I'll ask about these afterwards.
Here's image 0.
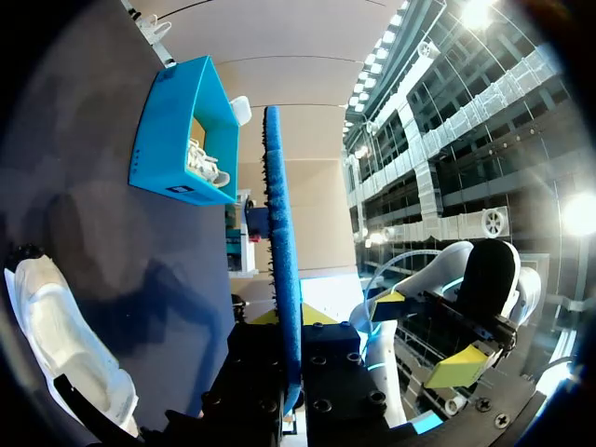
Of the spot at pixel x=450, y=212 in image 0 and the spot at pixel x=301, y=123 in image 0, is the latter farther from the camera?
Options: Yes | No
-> No
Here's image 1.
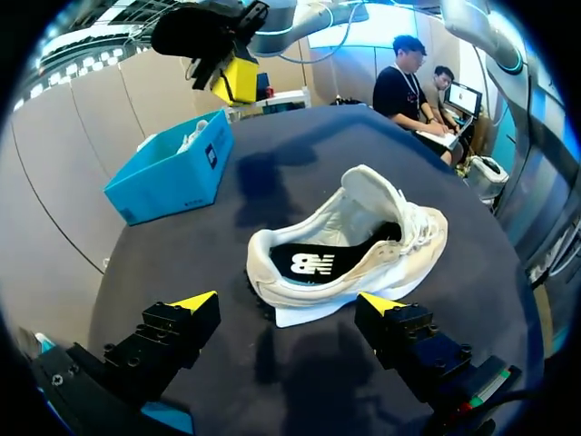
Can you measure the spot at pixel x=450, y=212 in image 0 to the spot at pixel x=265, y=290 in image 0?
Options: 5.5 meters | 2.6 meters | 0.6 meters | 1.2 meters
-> 5.5 meters
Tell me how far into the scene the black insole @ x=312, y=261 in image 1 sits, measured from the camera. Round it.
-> 0.2 meters
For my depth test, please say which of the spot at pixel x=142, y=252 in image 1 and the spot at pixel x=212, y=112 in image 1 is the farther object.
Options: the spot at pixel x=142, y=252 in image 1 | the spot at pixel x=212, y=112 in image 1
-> the spot at pixel x=212, y=112 in image 1
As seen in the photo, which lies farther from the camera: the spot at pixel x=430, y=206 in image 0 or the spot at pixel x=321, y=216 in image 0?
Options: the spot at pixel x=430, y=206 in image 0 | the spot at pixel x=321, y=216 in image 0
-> the spot at pixel x=430, y=206 in image 0
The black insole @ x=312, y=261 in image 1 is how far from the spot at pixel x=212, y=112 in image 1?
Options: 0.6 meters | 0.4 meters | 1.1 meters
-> 0.6 meters
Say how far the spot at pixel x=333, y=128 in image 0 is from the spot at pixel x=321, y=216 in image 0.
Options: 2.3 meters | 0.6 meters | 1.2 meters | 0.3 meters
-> 1.2 meters
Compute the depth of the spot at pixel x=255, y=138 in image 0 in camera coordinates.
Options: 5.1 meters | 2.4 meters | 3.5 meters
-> 2.4 meters
